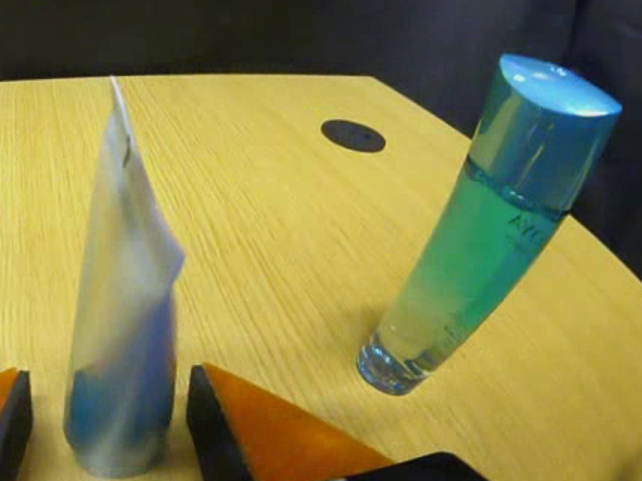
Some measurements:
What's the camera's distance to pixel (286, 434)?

110 millimetres.

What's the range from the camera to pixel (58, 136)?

263 millimetres.

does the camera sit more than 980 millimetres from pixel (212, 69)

No.

